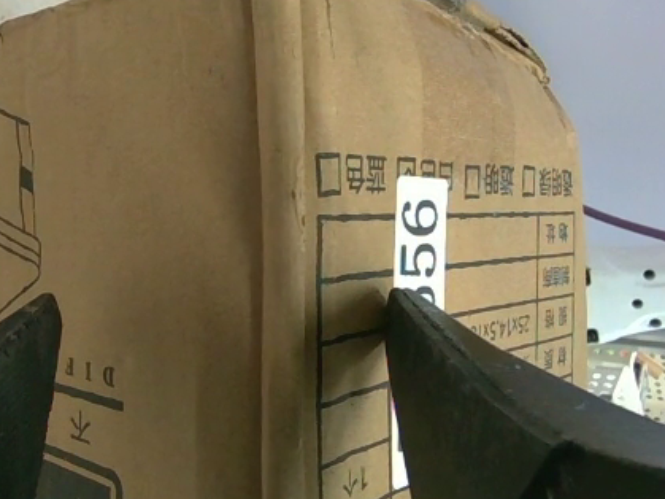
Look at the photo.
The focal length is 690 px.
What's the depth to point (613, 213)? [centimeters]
84.1

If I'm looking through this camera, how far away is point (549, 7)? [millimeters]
749

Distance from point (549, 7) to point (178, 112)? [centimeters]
70.3

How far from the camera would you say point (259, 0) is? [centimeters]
12.4

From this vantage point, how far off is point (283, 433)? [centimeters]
12.8

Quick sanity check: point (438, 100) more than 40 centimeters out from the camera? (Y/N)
N.

